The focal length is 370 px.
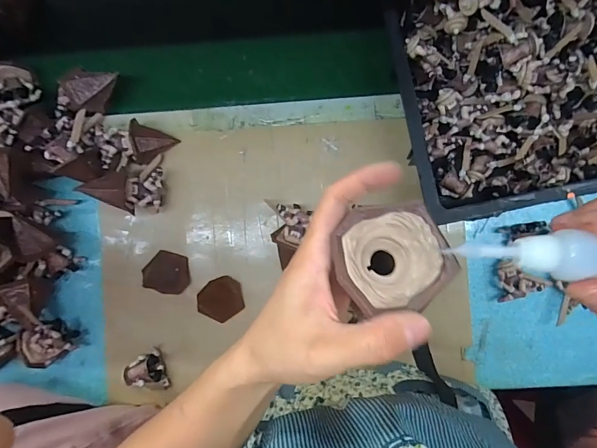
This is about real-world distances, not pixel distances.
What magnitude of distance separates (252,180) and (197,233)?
116mm

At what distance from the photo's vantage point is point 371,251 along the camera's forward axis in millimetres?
206

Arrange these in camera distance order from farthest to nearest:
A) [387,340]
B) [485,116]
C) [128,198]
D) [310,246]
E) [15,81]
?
[15,81] → [128,198] → [485,116] → [310,246] → [387,340]

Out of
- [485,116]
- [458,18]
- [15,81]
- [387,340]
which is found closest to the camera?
[387,340]

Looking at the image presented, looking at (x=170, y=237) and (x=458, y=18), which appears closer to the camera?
(x=458, y=18)

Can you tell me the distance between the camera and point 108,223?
0.59 m

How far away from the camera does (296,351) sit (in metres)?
0.19

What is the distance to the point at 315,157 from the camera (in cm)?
55.5

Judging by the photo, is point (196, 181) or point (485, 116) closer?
point (485, 116)

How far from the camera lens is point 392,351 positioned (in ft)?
0.57

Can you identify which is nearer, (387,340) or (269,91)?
(387,340)

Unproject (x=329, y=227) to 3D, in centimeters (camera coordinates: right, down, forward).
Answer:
(1.8, 0.2, 21.0)

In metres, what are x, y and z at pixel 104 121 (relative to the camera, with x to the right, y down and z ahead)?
(-0.297, -0.159, 0.603)

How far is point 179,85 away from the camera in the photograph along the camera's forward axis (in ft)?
2.04

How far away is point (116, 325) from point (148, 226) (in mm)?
155

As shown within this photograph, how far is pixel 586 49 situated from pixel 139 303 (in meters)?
0.70

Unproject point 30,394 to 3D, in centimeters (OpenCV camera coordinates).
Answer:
(-34.8, 22.3, 51.8)

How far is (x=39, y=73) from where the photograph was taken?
0.62m

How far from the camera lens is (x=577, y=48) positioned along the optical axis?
432 millimetres

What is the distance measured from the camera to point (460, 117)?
0.48 m

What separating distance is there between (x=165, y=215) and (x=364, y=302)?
45.5cm

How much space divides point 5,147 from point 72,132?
3.27 inches

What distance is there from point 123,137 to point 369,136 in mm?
362
